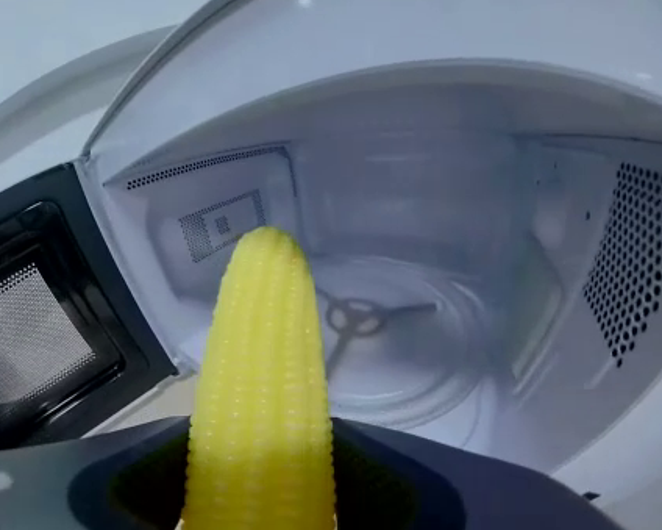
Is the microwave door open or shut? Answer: Open
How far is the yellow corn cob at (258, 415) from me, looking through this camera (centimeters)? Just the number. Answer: 5.9
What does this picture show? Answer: A gripper holds a yellow corn cob in front of a white microwave with its door open and a glass turntable inside.
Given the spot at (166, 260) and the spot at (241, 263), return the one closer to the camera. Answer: spot at (241, 263)
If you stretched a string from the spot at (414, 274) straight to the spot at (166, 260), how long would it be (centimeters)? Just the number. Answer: 28.6
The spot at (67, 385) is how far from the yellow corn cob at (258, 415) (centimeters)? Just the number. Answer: 23.7
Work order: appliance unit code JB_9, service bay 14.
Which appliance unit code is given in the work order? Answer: The appliance unit code is JB_9.
